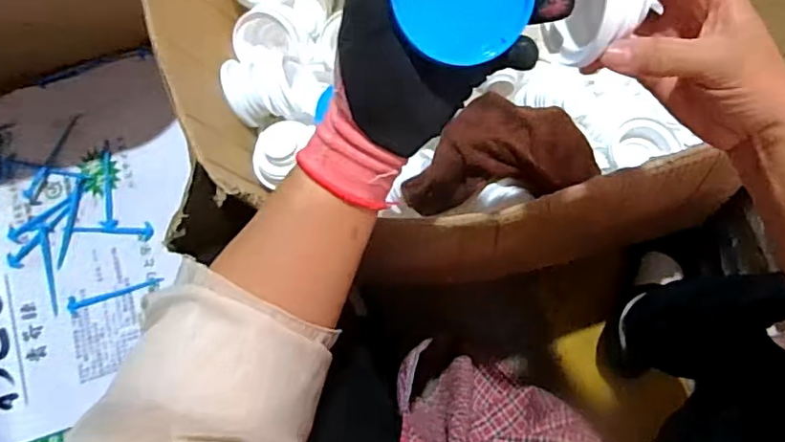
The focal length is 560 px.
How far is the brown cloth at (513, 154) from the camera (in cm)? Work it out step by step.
Endpoints: (401, 188), (593, 152)
True span ≈ 19.4 cm
Span in pixels = √((593 - 401)² + (188 - 152)²) = 195 px
Depth = focal length · true span / span in pixels = 560 · 19.4 / 195 = 55.7 cm
